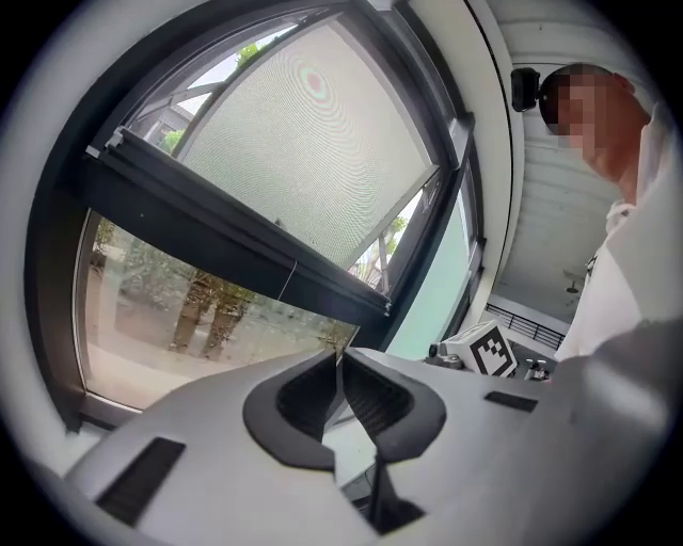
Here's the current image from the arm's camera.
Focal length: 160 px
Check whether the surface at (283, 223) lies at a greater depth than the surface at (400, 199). Nope
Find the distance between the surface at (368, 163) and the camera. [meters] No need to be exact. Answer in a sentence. It's 0.57 m away.
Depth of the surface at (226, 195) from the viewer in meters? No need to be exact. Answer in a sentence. I'd estimate 0.20 m.
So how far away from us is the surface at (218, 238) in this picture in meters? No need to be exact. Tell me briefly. Depth: 0.21 m.
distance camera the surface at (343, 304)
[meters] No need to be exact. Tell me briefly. 0.42 m or so.
